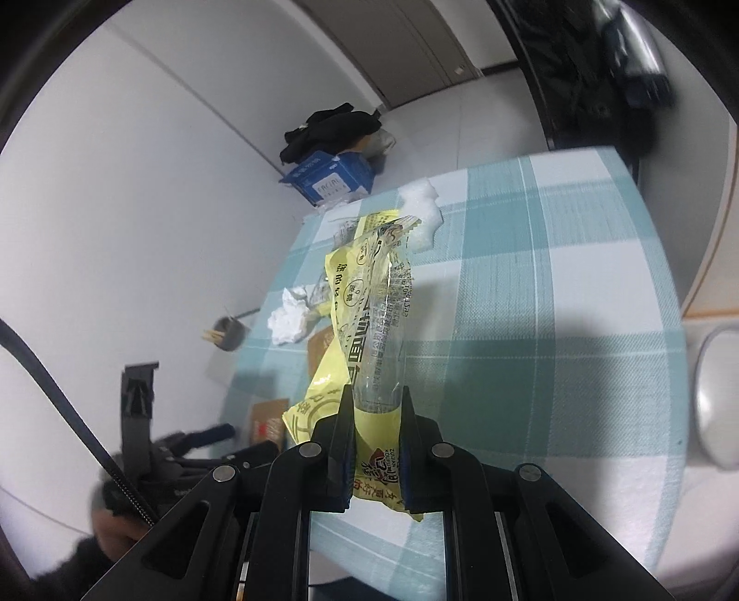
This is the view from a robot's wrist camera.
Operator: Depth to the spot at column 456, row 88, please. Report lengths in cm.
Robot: 153.4 centimetres, roughly.
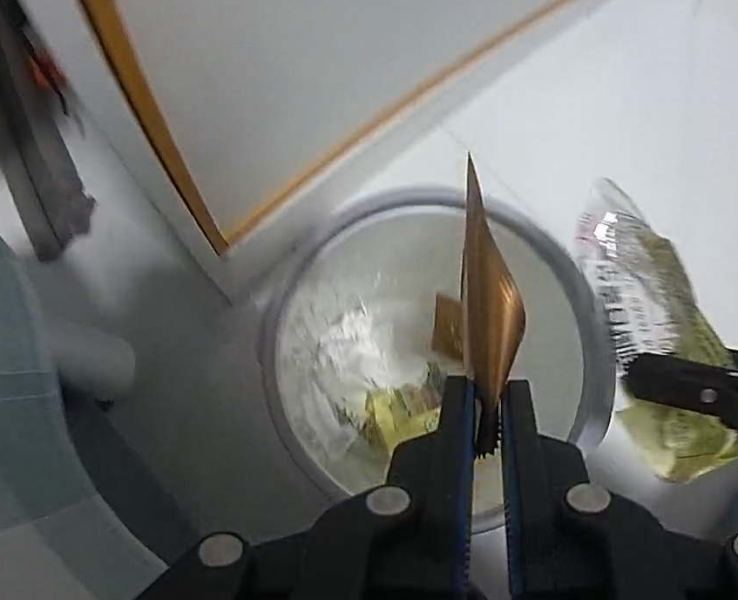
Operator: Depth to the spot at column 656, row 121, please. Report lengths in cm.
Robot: 56.2 centimetres, roughly.
